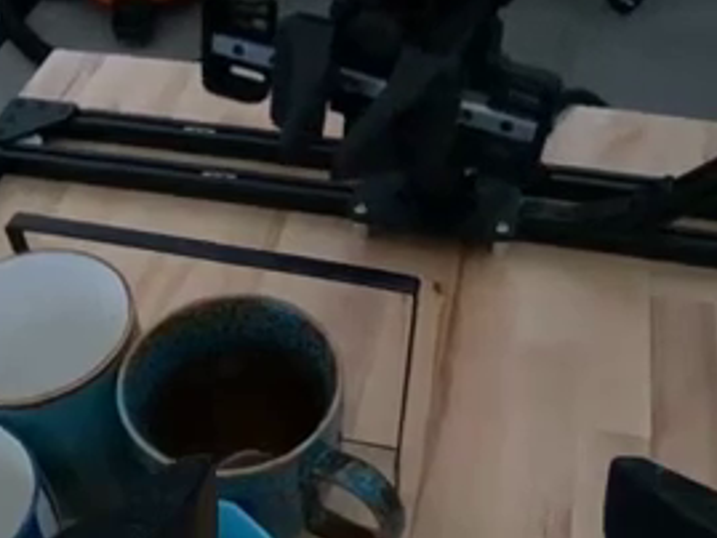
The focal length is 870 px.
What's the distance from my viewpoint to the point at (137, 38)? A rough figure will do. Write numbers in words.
two hundred eighty-four centimetres
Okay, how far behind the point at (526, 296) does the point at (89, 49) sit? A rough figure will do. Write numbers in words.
two hundred seventeen centimetres
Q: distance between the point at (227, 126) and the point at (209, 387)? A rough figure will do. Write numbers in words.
forty-one centimetres
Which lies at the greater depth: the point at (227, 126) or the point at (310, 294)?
the point at (227, 126)
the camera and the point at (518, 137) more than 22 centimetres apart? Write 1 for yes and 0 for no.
1
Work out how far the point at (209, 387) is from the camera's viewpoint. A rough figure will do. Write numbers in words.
forty-two centimetres
